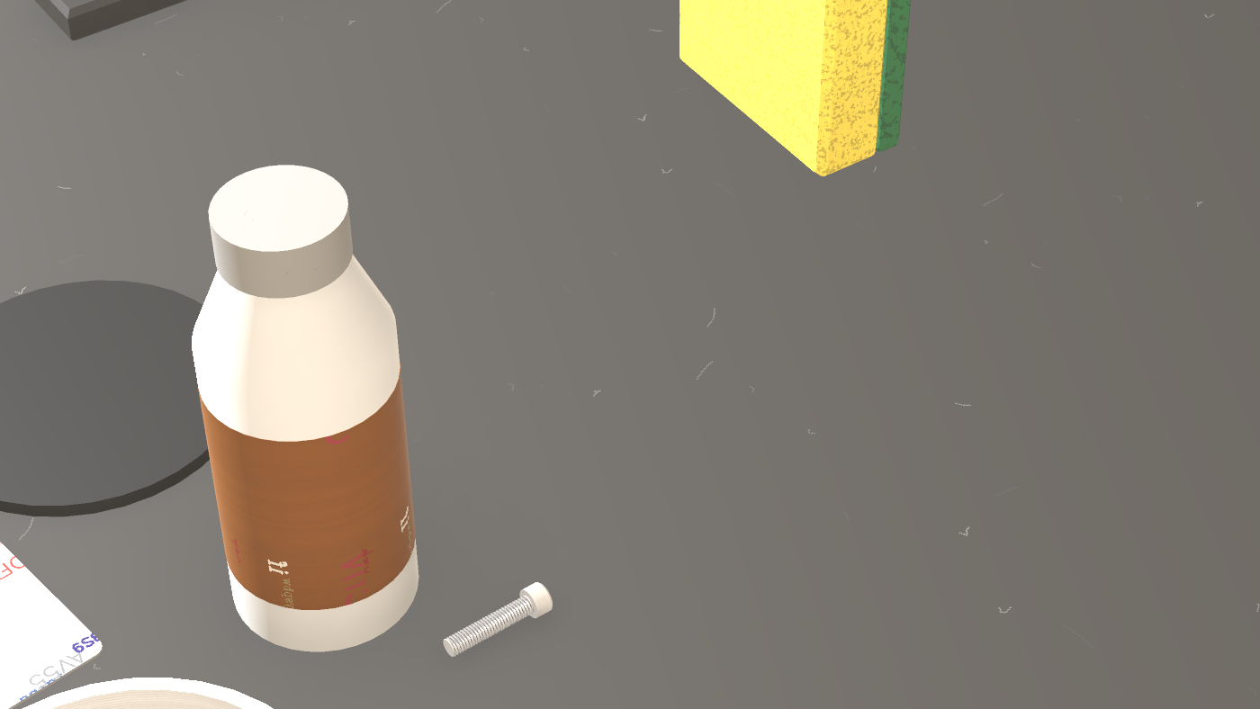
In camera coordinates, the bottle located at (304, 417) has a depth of 0.540 m.
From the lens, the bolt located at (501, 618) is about 0.591 m away.
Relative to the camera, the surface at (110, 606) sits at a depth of 0.603 m.
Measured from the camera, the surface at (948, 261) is 0.700 m away.
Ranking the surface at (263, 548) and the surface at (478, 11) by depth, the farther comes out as the surface at (478, 11).
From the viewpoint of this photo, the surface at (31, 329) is 0.673 m away.
